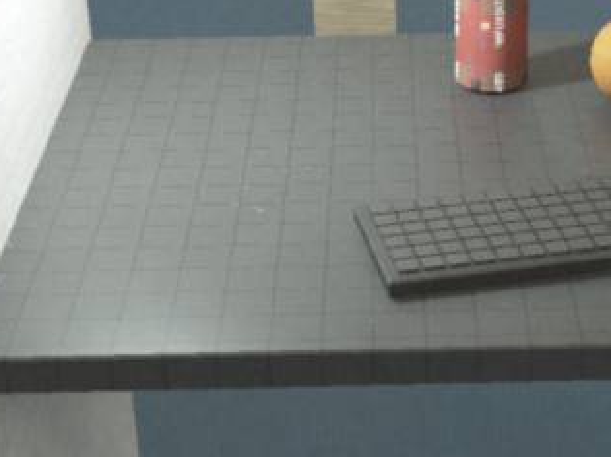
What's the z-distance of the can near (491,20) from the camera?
5.0 feet
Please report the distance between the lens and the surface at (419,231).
4.2 feet
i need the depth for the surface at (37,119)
4.8 feet
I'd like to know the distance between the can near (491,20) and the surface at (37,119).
1.3 feet
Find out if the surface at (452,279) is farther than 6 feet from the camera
no
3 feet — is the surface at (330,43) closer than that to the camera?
no
